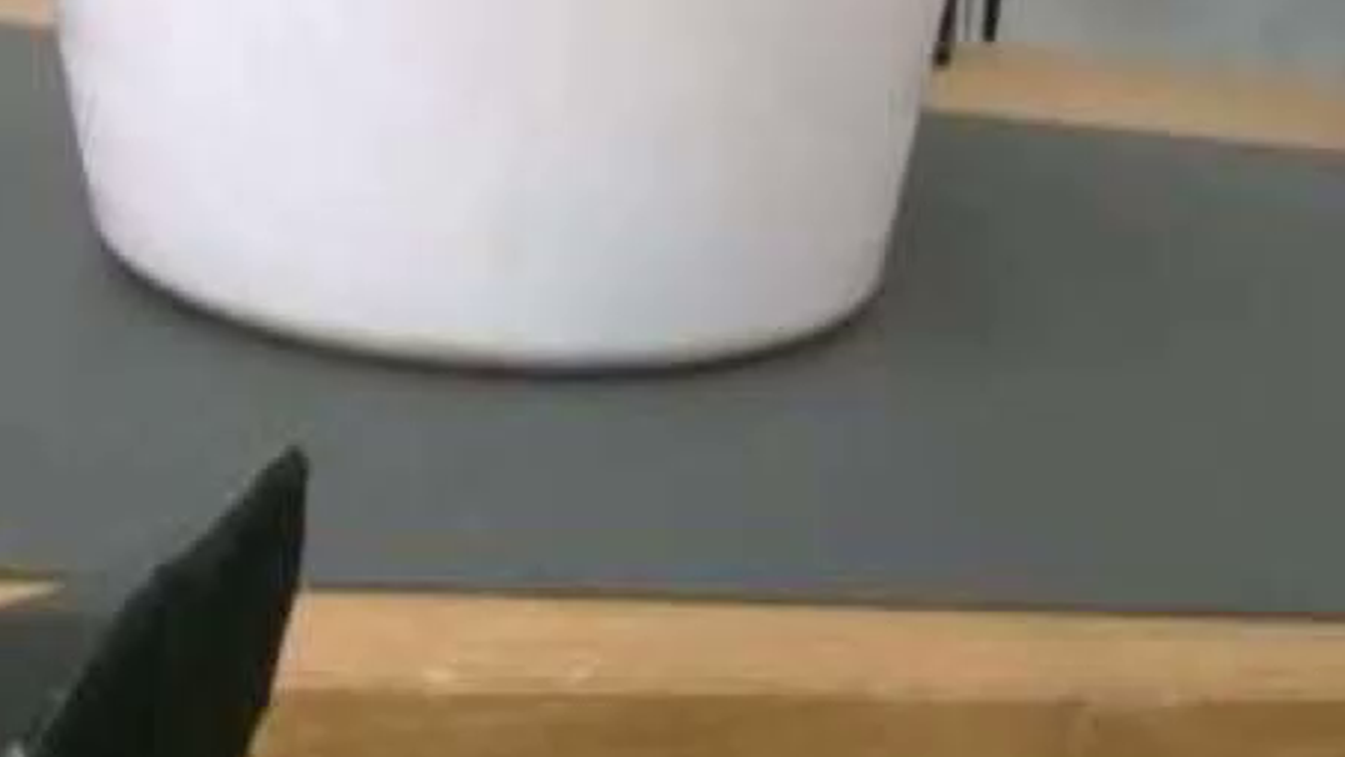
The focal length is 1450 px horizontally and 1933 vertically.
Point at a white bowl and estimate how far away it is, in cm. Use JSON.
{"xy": [494, 22], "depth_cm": 26.9}
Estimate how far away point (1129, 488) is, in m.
0.299
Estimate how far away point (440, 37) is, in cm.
26.9
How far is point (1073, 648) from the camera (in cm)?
24.6
